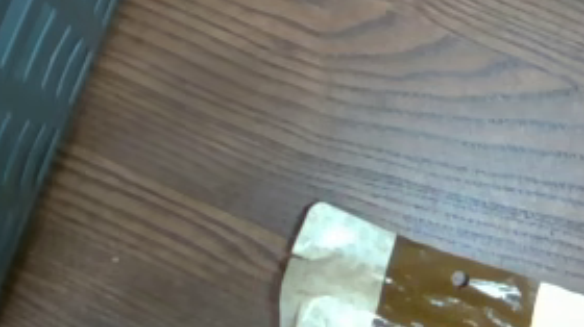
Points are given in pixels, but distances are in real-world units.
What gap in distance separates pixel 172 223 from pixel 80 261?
0.159ft

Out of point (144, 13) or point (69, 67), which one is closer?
point (69, 67)

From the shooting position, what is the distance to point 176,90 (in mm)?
331

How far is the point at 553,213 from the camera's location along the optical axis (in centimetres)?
33.0

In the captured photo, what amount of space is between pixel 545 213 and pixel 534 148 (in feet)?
0.103

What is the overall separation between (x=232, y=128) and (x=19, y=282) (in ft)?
0.421

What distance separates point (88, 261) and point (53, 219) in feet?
0.089

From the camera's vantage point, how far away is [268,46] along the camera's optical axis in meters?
0.334

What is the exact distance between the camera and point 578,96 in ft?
1.097

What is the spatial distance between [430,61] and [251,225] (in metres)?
0.119

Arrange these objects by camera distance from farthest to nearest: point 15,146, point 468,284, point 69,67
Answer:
point 468,284 → point 69,67 → point 15,146

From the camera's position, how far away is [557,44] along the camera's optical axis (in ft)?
1.104

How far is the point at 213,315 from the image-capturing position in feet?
1.061

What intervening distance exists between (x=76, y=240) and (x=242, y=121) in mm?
100

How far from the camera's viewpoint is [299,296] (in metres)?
0.308

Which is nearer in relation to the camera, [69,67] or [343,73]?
[69,67]

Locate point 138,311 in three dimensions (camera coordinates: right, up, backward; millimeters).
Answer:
(-74, -71, -323)

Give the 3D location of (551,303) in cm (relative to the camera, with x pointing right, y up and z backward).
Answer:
(12.0, -6.5, -32.1)

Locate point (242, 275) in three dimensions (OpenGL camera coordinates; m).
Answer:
(-0.024, -0.054, -0.325)

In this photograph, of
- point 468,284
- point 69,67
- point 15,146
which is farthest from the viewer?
point 468,284

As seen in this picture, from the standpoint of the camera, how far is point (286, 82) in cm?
33.2

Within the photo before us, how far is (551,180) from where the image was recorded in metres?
0.331

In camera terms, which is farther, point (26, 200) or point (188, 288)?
point (188, 288)
